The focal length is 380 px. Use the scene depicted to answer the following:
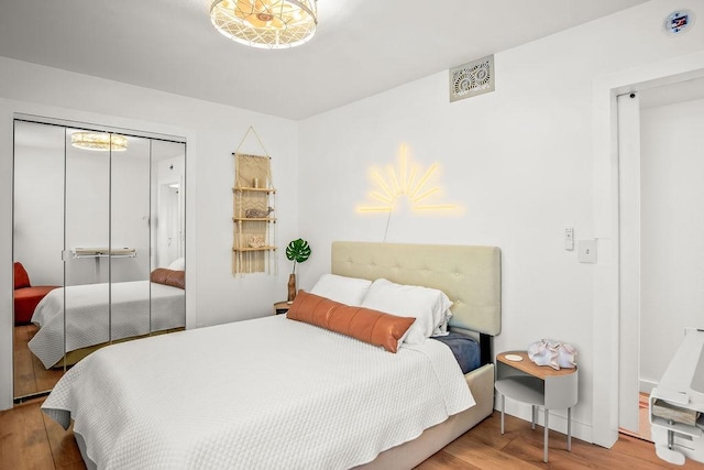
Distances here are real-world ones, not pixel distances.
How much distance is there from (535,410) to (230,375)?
6.24 ft

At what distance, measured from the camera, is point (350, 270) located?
12.0ft

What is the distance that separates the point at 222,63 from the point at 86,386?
225 centimetres

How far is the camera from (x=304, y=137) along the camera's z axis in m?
4.32

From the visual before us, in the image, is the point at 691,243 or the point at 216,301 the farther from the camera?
the point at 216,301

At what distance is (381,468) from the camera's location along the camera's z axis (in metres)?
1.89

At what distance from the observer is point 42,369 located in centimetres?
295

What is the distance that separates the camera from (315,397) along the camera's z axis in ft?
5.63

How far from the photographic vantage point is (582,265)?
2.30 meters

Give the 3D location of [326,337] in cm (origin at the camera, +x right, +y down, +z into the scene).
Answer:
(-18, 69, 260)

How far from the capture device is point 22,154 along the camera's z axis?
279cm

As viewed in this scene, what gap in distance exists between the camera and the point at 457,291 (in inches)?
109

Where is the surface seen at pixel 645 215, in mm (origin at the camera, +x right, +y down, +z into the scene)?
(2216, -150, 2898)

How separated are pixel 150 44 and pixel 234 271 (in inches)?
84.2

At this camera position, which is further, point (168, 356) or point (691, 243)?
point (691, 243)

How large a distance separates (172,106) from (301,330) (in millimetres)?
2350

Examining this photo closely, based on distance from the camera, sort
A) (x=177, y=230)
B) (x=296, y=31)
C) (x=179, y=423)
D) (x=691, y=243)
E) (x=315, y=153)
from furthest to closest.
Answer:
(x=315, y=153)
(x=177, y=230)
(x=691, y=243)
(x=296, y=31)
(x=179, y=423)

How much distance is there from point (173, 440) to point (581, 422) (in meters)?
2.27

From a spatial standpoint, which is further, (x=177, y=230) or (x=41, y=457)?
(x=177, y=230)

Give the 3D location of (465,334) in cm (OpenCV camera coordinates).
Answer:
(82, 71, 276)

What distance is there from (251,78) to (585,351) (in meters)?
3.07

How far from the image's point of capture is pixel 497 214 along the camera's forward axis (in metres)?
2.69

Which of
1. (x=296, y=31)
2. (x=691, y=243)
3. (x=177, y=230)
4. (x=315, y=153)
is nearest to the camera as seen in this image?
(x=296, y=31)
